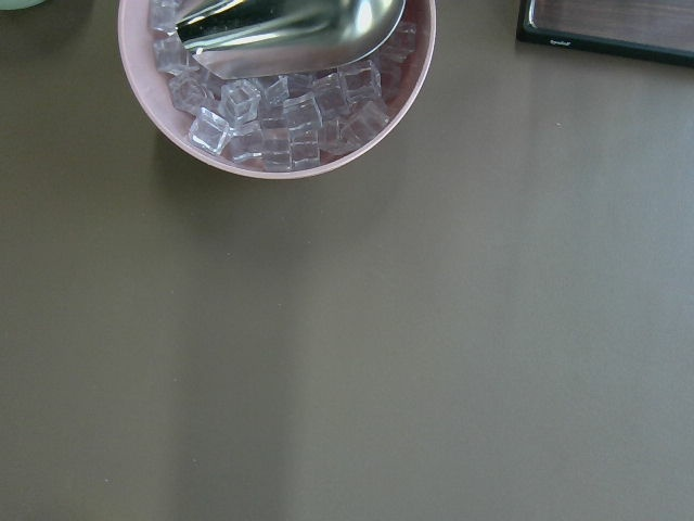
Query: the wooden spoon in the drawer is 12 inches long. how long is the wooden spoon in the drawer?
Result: 12 inches
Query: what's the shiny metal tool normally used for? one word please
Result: scooping
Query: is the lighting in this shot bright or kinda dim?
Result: kinda dim
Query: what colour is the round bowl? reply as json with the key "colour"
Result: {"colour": "pink"}
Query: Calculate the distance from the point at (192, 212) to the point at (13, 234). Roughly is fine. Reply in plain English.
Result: That's roughly 145 mm.
